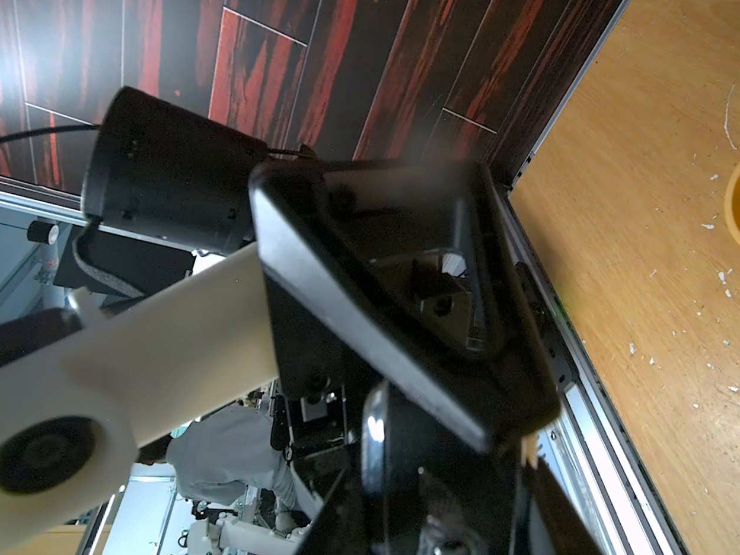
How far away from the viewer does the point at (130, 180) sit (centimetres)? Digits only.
16.3

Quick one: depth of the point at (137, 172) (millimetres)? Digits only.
162

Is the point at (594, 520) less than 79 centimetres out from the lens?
Yes

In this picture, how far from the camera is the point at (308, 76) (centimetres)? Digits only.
61.2

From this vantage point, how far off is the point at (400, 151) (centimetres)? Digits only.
69.7

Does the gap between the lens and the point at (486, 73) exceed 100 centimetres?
No

